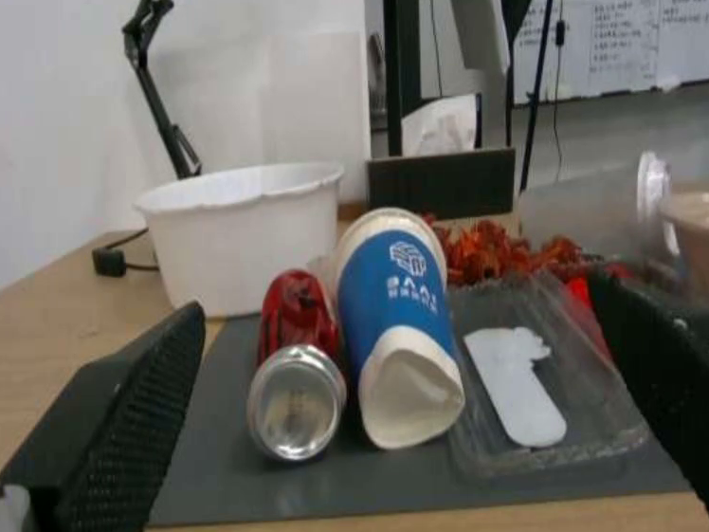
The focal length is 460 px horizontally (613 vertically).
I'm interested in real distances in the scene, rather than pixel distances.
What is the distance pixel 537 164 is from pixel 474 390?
109.92 inches

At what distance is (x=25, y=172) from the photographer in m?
0.812

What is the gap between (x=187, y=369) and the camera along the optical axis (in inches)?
4.24

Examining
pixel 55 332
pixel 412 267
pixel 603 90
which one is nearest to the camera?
pixel 412 267

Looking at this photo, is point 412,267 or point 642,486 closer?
point 642,486

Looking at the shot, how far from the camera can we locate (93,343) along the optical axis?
45.3cm

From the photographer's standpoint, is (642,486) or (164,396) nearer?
(164,396)

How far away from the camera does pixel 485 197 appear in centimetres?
72.2

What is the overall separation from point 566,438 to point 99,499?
0.244 metres

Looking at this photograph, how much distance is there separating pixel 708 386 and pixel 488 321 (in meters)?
0.308

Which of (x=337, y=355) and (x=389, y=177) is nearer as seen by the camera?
(x=337, y=355)

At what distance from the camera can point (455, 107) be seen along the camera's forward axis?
2.423ft

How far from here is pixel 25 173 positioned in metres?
0.813

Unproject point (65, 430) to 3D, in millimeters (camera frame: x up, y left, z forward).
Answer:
(-20, 48, 76)

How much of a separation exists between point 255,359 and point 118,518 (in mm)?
303

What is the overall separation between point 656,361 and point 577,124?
307.8 centimetres

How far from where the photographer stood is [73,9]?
75.5 cm

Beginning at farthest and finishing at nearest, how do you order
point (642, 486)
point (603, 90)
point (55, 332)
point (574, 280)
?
point (603, 90) > point (55, 332) > point (574, 280) > point (642, 486)

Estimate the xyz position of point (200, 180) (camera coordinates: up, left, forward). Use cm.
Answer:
(8.1, 19.7, 58.7)

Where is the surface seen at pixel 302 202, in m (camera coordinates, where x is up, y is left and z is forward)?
(0.045, 0.049, 0.437)

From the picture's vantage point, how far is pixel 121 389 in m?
0.084

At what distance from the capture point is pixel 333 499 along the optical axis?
242 mm

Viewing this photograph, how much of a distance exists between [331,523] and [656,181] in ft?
1.277
